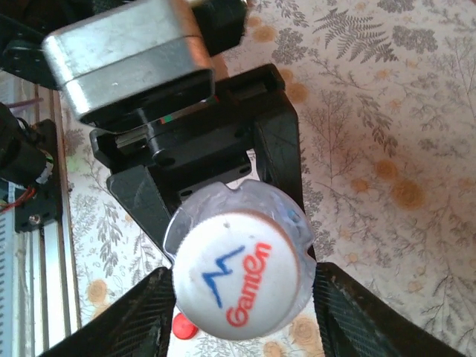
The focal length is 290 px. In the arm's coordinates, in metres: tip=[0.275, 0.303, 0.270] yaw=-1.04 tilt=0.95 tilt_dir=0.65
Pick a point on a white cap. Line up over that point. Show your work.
White cap: at (236, 279)
Spot straight below the gripper: (245, 278)
Error right in the image ≈ 0.002 m
Error up in the image ≈ -0.004 m
Image right, in the arm's axes = (cos(yaw), sin(yaw)) = (cos(-1.04), sin(-1.04)) = (0.506, -0.862)
Image up, in the arm's axes = (-sin(yaw), cos(yaw)) = (0.862, 0.506)
Move = error right * image right + error up * image up = 0.002 * (0.506, -0.862) + (-0.004) * (0.862, 0.506) = (-0.002, -0.004) m
New position = tip + move = (0.275, 0.303) + (-0.002, -0.004) = (0.273, 0.299) m
Distance to move = sqrt((-0.002)^2 + (-0.004)^2) = 0.004 m
Lined up before moving (within 0.02 m)? 0.004 < 0.02, so yes
